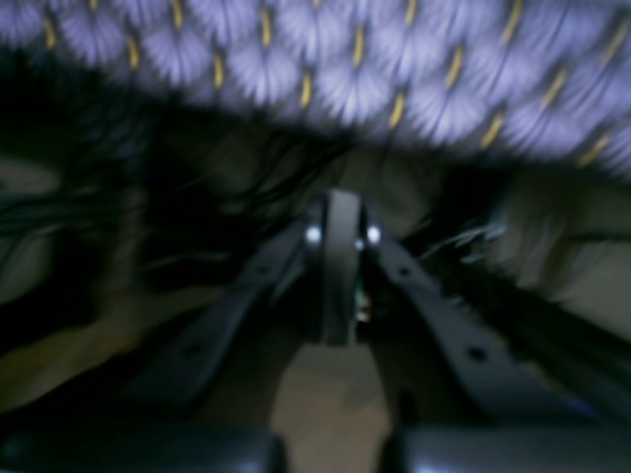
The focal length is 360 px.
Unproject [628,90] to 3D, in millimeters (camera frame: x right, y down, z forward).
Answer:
(119, -56, 129)

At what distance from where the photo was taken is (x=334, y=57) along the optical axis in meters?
0.143

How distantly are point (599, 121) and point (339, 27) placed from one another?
10.8 centimetres

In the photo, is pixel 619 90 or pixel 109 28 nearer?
pixel 619 90

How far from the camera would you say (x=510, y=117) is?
0.136 meters

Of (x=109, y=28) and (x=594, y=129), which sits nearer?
(x=594, y=129)

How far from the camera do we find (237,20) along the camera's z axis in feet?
0.484

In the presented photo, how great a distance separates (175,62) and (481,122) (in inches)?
5.05

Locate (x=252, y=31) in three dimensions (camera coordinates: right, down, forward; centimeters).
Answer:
(-2.5, -8.4, 14.8)

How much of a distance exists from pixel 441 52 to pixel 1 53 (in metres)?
0.193

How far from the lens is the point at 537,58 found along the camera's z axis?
13.3cm

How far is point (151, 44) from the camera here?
15.4cm

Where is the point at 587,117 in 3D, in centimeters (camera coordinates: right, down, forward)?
(10.6, -4.6, 13.3)

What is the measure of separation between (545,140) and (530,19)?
0.046 m

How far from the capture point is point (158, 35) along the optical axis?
0.501 ft

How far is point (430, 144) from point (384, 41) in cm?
4.4

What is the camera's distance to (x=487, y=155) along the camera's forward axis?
14.5 centimetres

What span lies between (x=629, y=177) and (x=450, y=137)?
73 mm

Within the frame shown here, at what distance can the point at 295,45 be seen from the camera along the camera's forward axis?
0.145 m

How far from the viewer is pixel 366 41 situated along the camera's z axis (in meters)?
0.141
